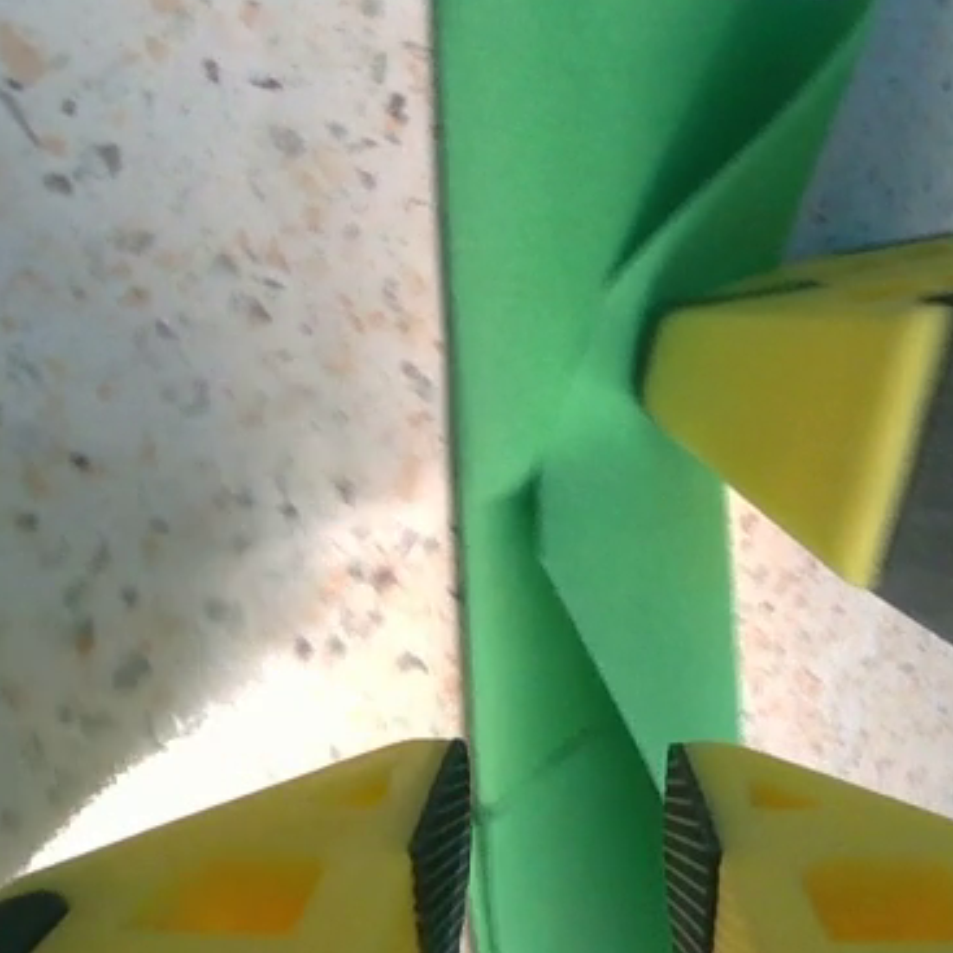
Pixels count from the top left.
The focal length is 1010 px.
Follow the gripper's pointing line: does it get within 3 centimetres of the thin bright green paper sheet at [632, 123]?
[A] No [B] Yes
[A]
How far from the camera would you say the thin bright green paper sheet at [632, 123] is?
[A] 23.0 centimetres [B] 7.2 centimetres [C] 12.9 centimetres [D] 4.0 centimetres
[C]
